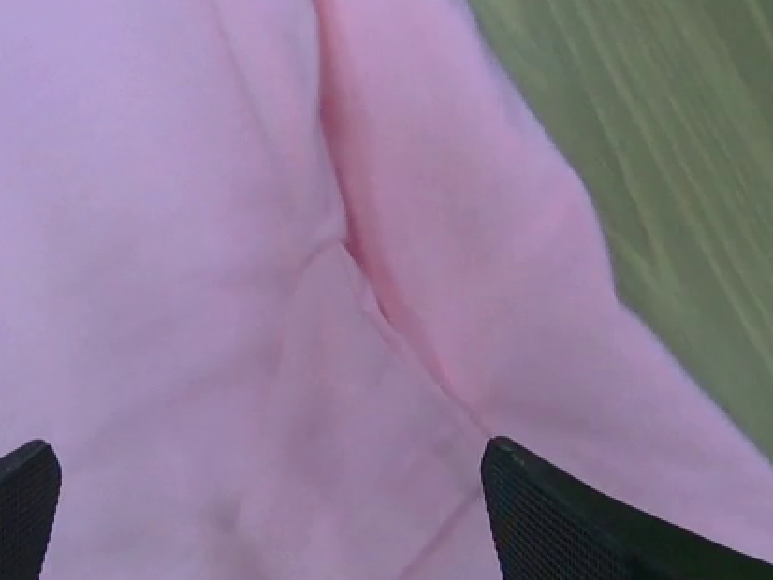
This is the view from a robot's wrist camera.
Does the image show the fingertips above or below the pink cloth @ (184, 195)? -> below
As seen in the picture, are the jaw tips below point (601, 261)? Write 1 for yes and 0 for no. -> 1
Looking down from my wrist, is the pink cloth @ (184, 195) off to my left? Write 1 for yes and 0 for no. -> 1
